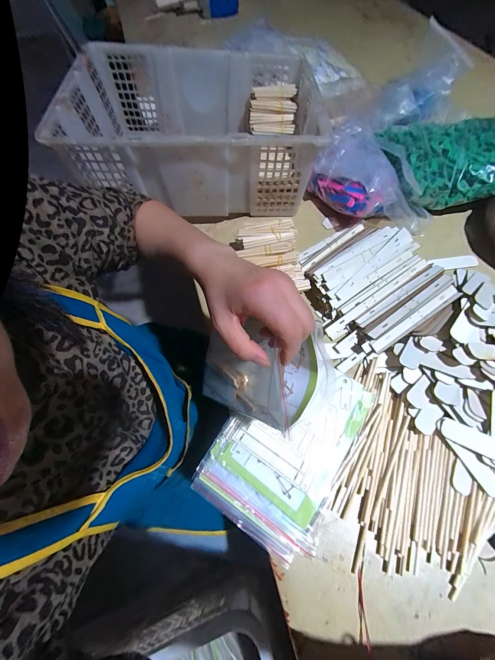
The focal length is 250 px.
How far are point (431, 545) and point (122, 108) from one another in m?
1.031

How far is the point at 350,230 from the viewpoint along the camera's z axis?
54.3 centimetres

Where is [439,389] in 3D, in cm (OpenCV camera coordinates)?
(28.6, 8.8, 37.8)

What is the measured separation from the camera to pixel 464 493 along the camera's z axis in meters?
0.338

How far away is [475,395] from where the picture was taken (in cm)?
38.1

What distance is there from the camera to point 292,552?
0.325m

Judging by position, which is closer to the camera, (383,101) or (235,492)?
(235,492)

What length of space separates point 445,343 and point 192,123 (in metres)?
0.767

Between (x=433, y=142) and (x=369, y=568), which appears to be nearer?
(x=369, y=568)

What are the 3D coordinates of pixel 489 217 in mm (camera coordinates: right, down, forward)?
(485, -225, 509)

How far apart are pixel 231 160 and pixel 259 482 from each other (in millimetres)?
519

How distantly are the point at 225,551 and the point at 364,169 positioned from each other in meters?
0.783

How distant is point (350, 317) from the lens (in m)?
0.438

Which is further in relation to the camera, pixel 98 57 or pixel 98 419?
pixel 98 57

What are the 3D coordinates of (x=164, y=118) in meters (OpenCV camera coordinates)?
(-0.210, -0.538, 0.646)

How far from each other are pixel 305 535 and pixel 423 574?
0.150 m

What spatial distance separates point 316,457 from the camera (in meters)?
0.366

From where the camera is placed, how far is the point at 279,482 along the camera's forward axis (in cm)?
35.2

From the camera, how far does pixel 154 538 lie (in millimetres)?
490

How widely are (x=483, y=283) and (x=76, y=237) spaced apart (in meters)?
0.643

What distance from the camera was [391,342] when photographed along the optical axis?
16.60 inches

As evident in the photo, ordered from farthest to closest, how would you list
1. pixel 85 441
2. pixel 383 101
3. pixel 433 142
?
pixel 383 101
pixel 433 142
pixel 85 441

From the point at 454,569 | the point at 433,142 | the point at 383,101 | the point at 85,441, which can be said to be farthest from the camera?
the point at 383,101
